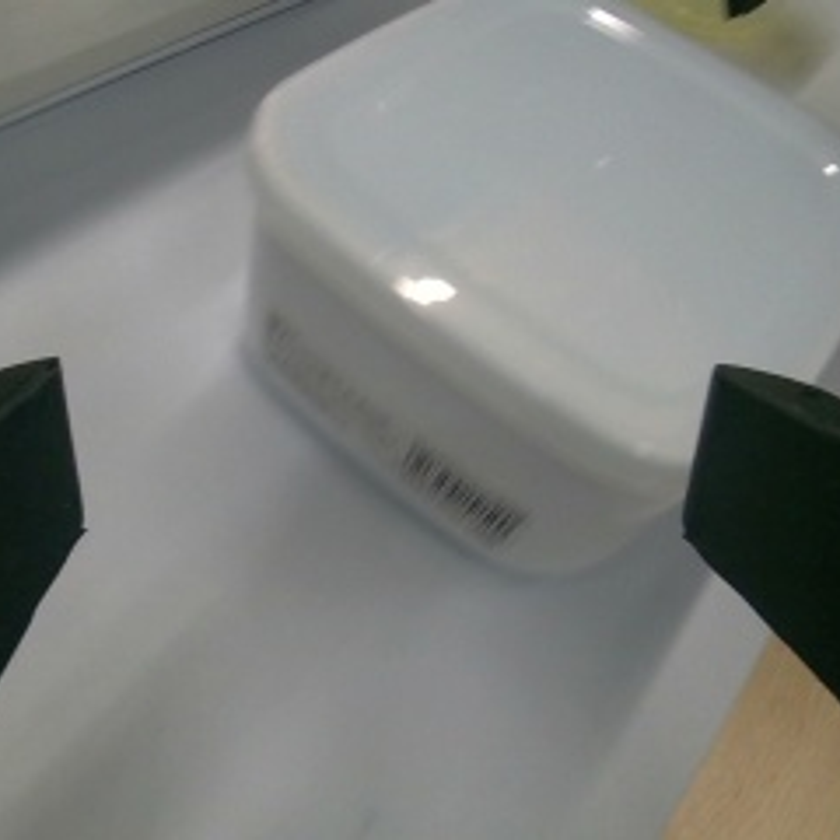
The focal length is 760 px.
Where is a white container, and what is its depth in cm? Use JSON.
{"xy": [519, 348], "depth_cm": 12.9}
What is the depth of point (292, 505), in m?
0.175
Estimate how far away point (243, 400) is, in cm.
18.8
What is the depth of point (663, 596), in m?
0.182
